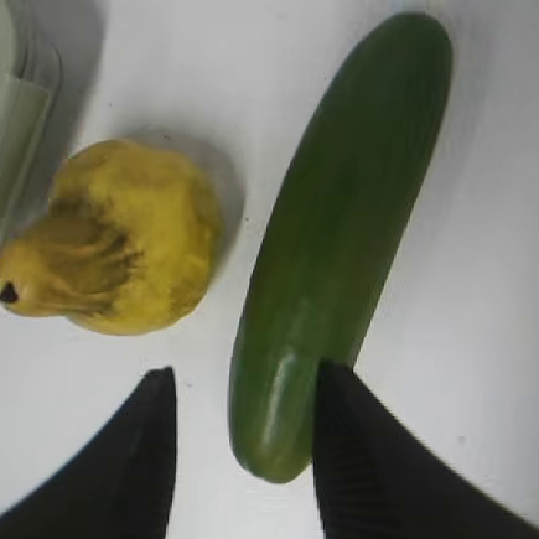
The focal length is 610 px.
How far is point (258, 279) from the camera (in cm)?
22.5
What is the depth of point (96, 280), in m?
0.196
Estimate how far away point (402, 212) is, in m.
0.219
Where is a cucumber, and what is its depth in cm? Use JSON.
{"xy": [333, 237], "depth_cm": 21.0}
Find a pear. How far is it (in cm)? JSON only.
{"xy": [112, 239], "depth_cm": 19.9}
